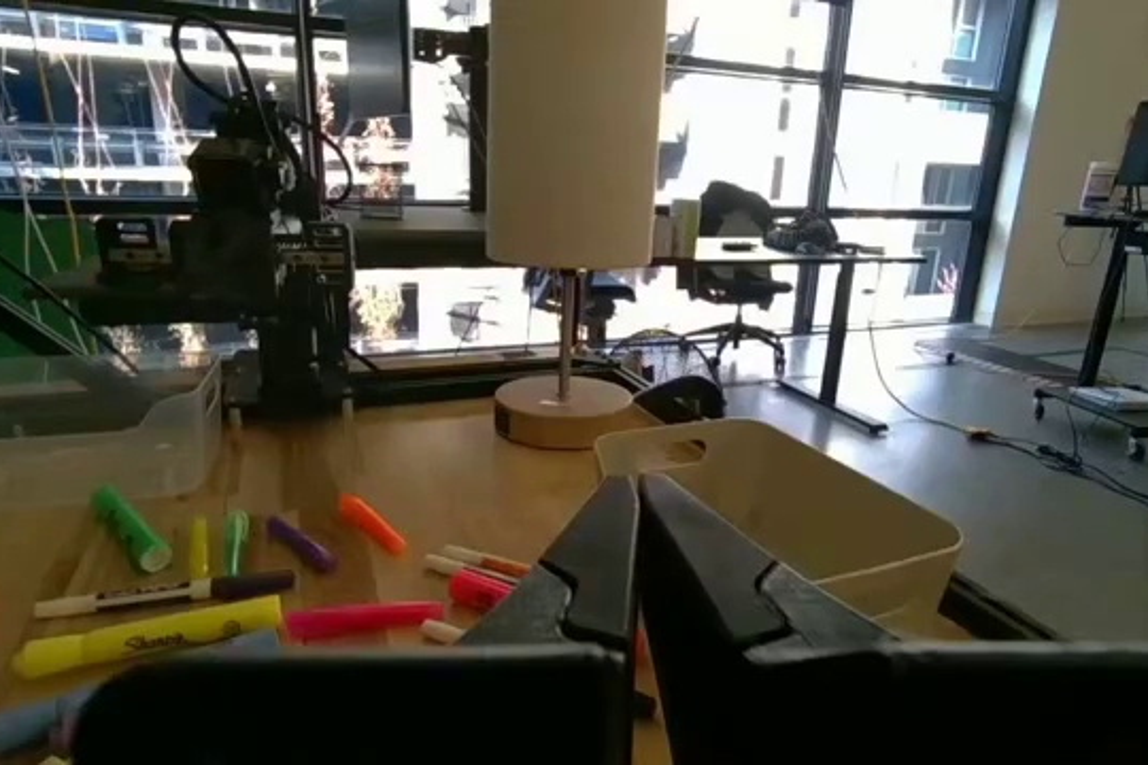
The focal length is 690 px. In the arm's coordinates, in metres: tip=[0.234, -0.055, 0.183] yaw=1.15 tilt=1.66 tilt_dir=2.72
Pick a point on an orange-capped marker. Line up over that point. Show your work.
Orange-capped marker: at (358, 513)
Where the gripper would land: below the picture
Error right in the picture ~ -0.165 m
Error up in the picture ~ 0.352 m
Picture right, in the arm's axes = (cos(yaw), sin(yaw)) = (cos(1.15), sin(1.15)) = (0.408, 0.913)
Picture up, in the arm's axes = (-sin(yaw), cos(yaw)) = (-0.913, 0.408)
Move = error right * picture right + error up * picture up = -0.165 * (0.408, 0.913) + 0.352 * (-0.913, 0.408) = (-0.389, -0.007) m
New position = tip + move = (0.234, -0.055) + (-0.389, -0.007) = (-0.155, -0.062) m
Distance to move = sqrt((-0.389)**2 + (-0.007)**2) = 0.389 m
Already lined up (within 0.02 m)? 0.389 >= 0.02, so no
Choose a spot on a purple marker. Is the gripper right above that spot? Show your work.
Purple marker: at (311, 551)
Where the gripper would land: below the picture
Error right in the picture ~ -0.182 m
Error up in the picture ~ 0.303 m
Picture right, in the arm's axes = (cos(yaw), sin(yaw)) = (cos(1.15), sin(1.15)) = (0.408, 0.913)
Picture up, in the arm's axes = (-sin(yaw), cos(yaw)) = (-0.913, 0.408)
Move = error right * picture right + error up * picture up = -0.182 * (0.408, 0.913) + 0.303 * (-0.913, 0.408) = (-0.351, -0.043) m
New position = tip + move = (0.234, -0.055) + (-0.351, -0.043) = (-0.117, -0.098) m
Distance to move = sqrt((-0.351)**2 + (-0.043)**2) = 0.354 m
Lined up (within 0.02 m)? 0.354 >= 0.02, so no
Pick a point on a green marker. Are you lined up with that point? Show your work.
Green marker: at (145, 545)
Where the gripper would land: below the picture
Error right in the picture ~ -0.285 m
Error up in the picture ~ 0.295 m
Picture right, in the arm's axes = (cos(yaw), sin(yaw)) = (cos(1.15), sin(1.15)) = (0.408, 0.913)
Picture up, in the arm's axes = (-sin(yaw), cos(yaw)) = (-0.913, 0.408)
Move = error right * picture right + error up * picture up = -0.285 * (0.408, 0.913) + 0.295 * (-0.913, 0.408) = (-0.386, -0.140) m
New position = tip + move = (0.234, -0.055) + (-0.386, -0.140) = (-0.152, -0.195) m
Distance to move = sqrt((-0.386)**2 + (-0.140)**2) = 0.411 m
Lined up (within 0.02 m)? 0.411 >= 0.02, so no
